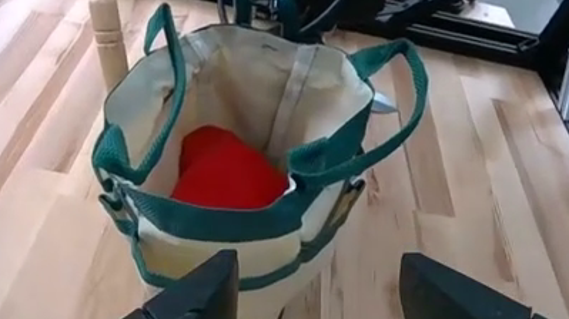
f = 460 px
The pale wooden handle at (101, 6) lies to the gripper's left.
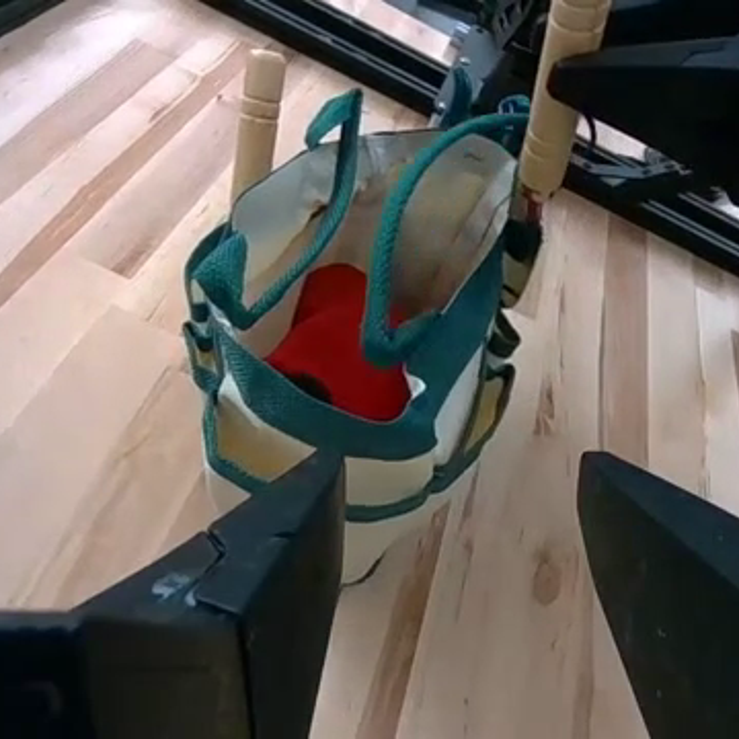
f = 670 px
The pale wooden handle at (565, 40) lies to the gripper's right.
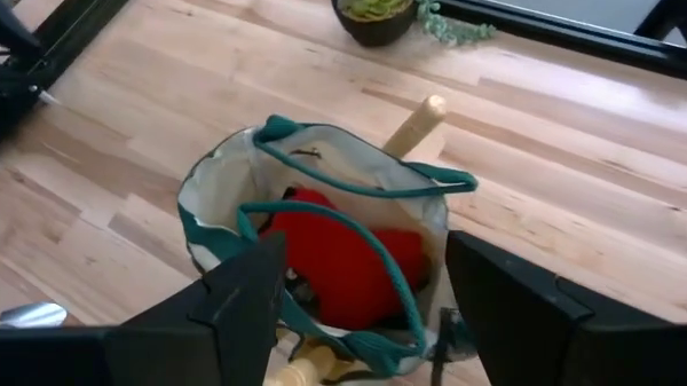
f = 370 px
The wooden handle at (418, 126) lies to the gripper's right.
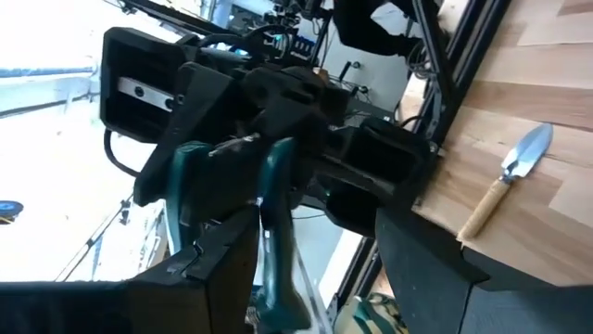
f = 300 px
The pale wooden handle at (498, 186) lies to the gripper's right.
